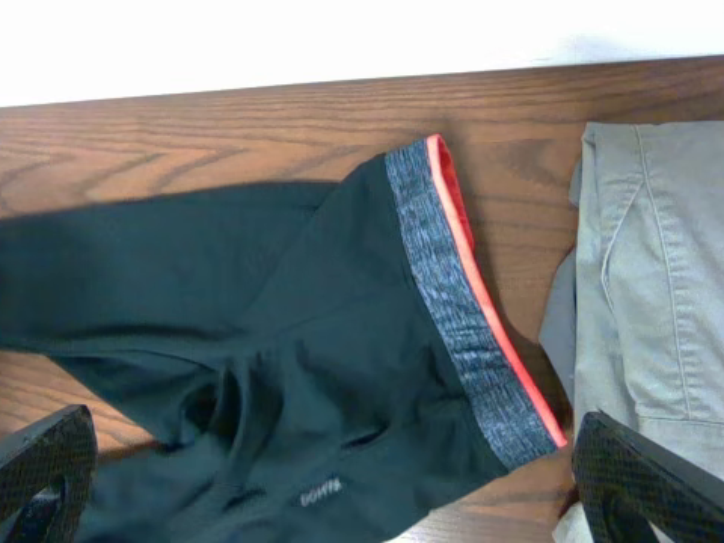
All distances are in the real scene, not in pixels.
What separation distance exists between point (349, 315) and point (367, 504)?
0.140 meters

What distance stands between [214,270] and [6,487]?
38.0 centimetres

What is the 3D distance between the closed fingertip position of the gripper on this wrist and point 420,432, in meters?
0.281

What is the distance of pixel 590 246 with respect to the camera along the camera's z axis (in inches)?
13.60

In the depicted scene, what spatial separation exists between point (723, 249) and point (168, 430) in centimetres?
43.3

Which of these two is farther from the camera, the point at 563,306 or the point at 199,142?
the point at 199,142

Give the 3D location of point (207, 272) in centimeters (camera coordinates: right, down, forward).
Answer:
(-14.1, 0.1, 43.9)

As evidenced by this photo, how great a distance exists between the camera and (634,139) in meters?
0.337

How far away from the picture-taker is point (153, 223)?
18.08 inches

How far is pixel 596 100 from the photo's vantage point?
39.7 cm

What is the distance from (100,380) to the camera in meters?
0.438

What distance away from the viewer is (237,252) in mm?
436

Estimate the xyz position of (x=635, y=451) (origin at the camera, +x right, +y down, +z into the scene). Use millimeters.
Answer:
(43, 29, 80)

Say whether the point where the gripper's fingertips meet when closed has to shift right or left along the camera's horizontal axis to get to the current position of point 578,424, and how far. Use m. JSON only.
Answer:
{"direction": "right", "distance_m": 0.146}

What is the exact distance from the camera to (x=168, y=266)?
448 millimetres

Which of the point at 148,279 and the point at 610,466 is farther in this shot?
the point at 148,279

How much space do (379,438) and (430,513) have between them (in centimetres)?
6.7

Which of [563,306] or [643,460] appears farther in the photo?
[563,306]

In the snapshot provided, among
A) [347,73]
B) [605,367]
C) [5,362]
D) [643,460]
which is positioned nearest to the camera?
[643,460]

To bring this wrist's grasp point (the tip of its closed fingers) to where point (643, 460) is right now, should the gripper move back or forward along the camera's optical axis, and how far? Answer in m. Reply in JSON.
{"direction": "back", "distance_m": 0.017}

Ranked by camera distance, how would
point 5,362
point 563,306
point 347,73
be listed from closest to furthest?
point 563,306, point 347,73, point 5,362

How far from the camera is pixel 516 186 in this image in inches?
15.65

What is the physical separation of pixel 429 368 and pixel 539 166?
0.599 ft

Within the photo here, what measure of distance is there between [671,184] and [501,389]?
0.175 meters

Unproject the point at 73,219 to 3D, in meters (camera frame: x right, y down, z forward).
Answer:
(-0.294, -0.053, 0.480)

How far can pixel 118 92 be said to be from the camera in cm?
48.9

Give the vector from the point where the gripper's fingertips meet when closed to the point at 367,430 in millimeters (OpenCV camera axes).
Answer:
(9, 86, 276)
